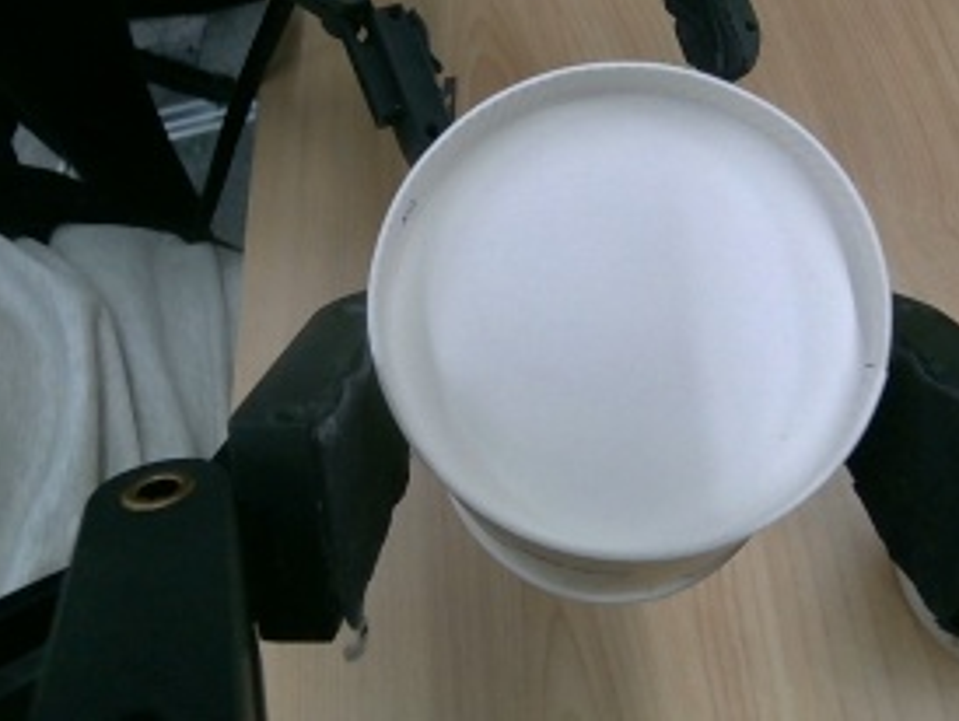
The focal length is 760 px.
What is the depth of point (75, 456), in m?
0.297
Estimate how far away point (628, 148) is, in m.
0.088
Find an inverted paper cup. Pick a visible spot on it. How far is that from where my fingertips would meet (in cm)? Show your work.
Where the fingertips would meet: at (618, 344), depth ≈ 11.2 cm
Inverted paper cup: at (628, 313), depth ≈ 8.4 cm
Ahead = object depth − fingertip depth = 8.4 − 11.2 = -2.8 cm
Right of the fingertips ≈ -0.1 cm
Down from the fingertips ≈ -0.5 cm
Distance = √(ahead² + right² + down²) = √((-2.8)² + (-0.1)² + (-0.5)²) = 2.8 cm
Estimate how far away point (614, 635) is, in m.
0.250
